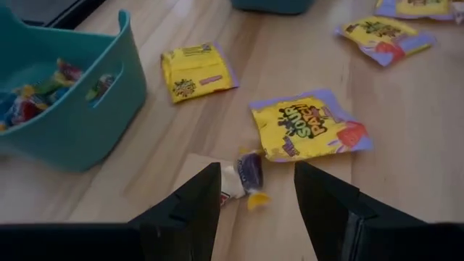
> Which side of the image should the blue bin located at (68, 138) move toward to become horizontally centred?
right
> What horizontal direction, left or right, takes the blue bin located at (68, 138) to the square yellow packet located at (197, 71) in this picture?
right
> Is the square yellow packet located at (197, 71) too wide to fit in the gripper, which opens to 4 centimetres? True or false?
true
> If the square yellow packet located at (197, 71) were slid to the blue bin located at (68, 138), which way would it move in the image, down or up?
down
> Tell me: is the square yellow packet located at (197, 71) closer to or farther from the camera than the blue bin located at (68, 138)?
farther
